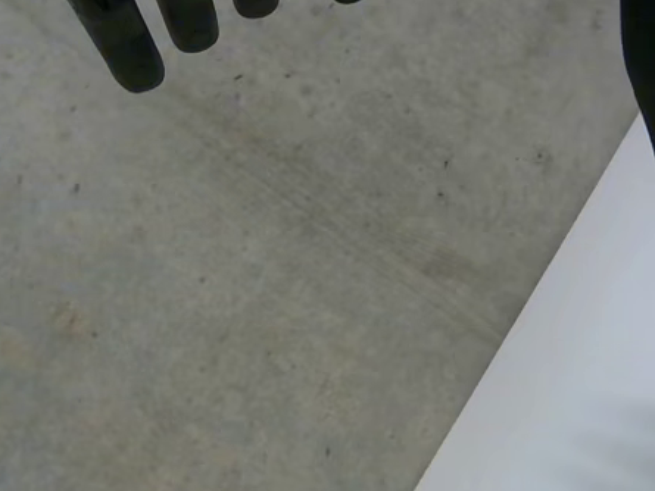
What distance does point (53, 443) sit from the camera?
613mm

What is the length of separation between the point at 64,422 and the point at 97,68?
38.7 cm

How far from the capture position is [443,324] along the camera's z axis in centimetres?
65.3

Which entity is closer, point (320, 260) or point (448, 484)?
point (448, 484)

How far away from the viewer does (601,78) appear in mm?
704

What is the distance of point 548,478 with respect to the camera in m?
0.392

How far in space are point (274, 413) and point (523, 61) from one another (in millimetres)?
515

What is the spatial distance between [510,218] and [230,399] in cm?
37.6

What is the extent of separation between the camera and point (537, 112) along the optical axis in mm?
693

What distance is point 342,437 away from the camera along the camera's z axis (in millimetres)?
631

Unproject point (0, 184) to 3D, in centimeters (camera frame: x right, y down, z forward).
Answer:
(-35.3, -6.7, 64.0)

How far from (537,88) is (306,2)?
1.001 feet

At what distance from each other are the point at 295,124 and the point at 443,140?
0.178 m

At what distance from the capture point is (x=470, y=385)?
647mm

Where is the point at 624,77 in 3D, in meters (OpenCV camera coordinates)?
(0.382, -0.216, 0.706)

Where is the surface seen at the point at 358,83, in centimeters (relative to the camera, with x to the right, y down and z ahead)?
(3.7, -19.5, 68.2)

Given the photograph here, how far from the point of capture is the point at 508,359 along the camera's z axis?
1.965 ft

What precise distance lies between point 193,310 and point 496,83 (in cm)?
44.9

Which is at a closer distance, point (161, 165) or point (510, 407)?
point (510, 407)

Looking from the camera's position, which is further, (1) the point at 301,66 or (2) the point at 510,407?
(1) the point at 301,66

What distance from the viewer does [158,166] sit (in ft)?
2.146
